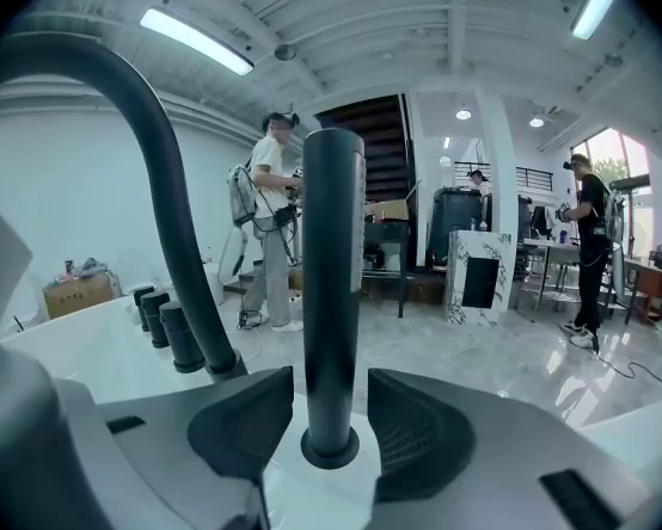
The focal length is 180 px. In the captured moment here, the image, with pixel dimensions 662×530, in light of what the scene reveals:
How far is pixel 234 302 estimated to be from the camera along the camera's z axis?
2287 mm

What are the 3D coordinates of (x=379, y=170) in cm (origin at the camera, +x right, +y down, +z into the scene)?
(104.3, -205.5, 363.4)

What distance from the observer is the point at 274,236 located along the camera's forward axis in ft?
4.182

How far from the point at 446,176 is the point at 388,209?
6.822 feet

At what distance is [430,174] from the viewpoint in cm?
277.8

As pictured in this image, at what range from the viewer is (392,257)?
2460 millimetres

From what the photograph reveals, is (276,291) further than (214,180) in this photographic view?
No

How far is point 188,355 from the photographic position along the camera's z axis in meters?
0.178

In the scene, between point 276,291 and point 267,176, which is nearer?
point 267,176

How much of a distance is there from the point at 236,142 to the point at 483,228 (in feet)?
13.698

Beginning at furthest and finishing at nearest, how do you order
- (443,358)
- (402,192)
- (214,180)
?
(402,192) > (214,180) > (443,358)

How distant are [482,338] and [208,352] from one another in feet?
6.177

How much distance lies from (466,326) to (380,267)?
4.494 feet

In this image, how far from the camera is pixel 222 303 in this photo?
2259mm

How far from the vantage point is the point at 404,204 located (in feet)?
6.904

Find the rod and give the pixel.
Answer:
(333,295)

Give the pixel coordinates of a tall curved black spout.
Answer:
(147, 152)

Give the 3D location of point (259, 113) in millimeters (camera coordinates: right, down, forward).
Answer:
(-1253, -2748, 2629)

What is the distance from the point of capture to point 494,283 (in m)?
1.355
